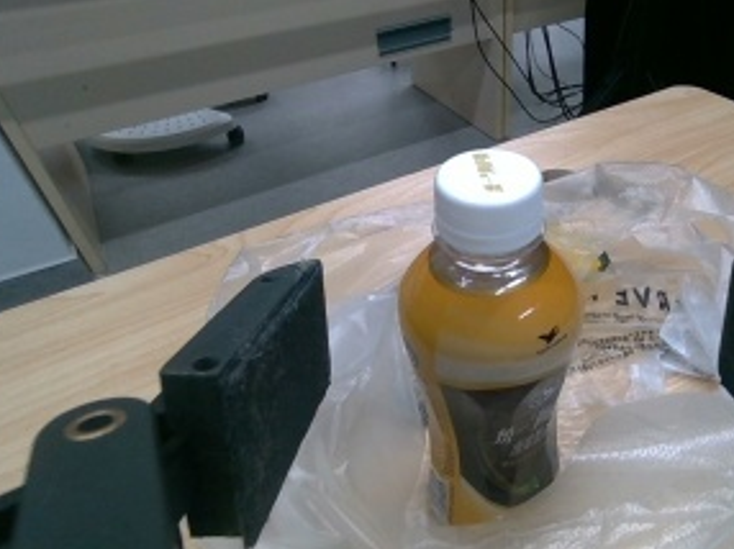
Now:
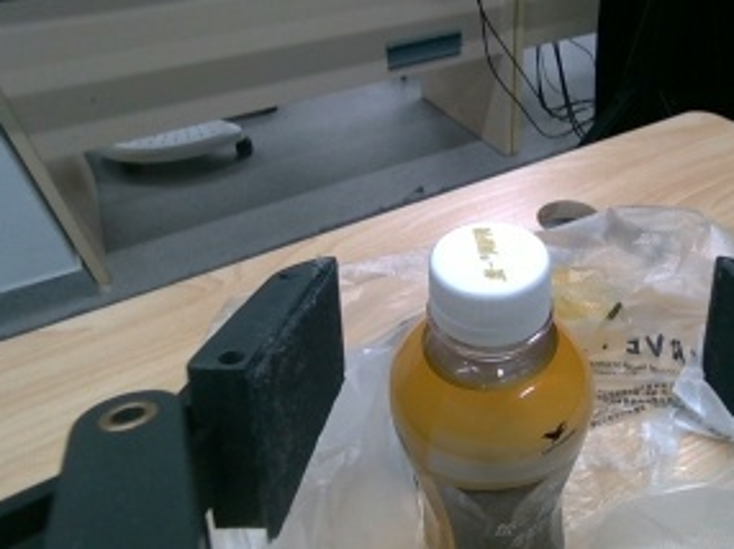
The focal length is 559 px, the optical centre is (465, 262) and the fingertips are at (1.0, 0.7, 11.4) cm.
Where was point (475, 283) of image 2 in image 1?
[476, 195]
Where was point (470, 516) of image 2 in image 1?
[473, 417]
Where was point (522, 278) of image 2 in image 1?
[517, 191]
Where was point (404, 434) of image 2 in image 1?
[412, 345]
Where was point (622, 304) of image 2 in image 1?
[610, 257]
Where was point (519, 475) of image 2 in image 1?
[517, 375]
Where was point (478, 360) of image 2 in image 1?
[479, 270]
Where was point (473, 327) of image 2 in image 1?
[475, 235]
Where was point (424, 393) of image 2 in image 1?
[430, 304]
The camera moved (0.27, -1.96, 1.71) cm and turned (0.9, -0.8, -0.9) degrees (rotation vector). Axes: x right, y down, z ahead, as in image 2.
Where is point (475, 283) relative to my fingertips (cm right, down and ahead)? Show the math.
Same point in image 1: (476, 195)
Lens distortion: small
With the camera's turn undone = (476, 195) rotated by (-0.9, 0.8, 0.9) degrees = (485, 204)
Disparity in y = 204 - 283 = -79 px
Pixels from centre = 204 - 262 = -58 px
Depth = (focal length · move down - pixels from centre · move ahead) / disparity = (559 · (-1.96) - (-58) · 1.71) / (-79) = (-1095.64 - (-99.18)) / (-79) = -996.46 / (-79) = 12.6 cm
Right of the camera = (x - centre x) · depth / focal length = (475 - 465) · 12.6 / 559 = 0.2 cm
Down from the camera = (y - centre y) · depth / focal length = (283 - 262) · 12.6 / 559 = 0.5 cm
From the fingertips = (right, down, depth) - fingertips = (0.2, 0.5, 12.6) - (1.0, 0.7, 11.4) = (-0.8, -0.2, 1.2) cm
Would the fingertips close on that exact spot? maybe
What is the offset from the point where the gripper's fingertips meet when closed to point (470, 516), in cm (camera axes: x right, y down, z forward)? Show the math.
Same point in image 1: (473, 417)
Lens distortion: small
With the camera's turn undone = (473, 417) rotated by (-0.9, 0.8, 0.9) degrees = (478, 427)
Disparity in y = 427 - 516 = -89 px
Pixels from centre = 427 - 262 = 165 px
Depth = (focal length · move down - pixels from centre · move ahead) / disparity = (559 · (-1.96) - 165 · 1.71) / (-89) = (-1095.64 - 282.15) / (-89) = -1377.79 / (-89) = 15.5 cm
Right of the camera = (x - centre x) · depth / focal length = (470 - 465) · 15.5 / 559 = 0.1 cm
Down from the camera = (y - centre y) · depth / focal length = (516 - 262) · 15.5 / 559 = 7.0 cm
From the fingertips = (right, down, depth) - fingertips = (0.1, 7.0, 15.5) - (1.0, 0.7, 11.4) = (-0.9, 6.3, 4.1) cm
Would the fingertips close on that exact spot? no
